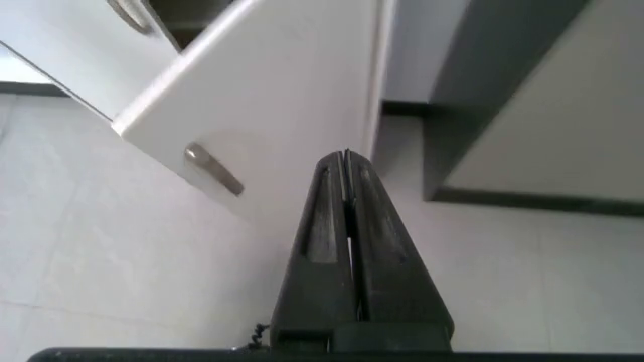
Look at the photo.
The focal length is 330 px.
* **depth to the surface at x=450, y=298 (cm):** 99.6
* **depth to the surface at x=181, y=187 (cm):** 114.9
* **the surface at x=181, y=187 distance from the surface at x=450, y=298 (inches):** 37.3
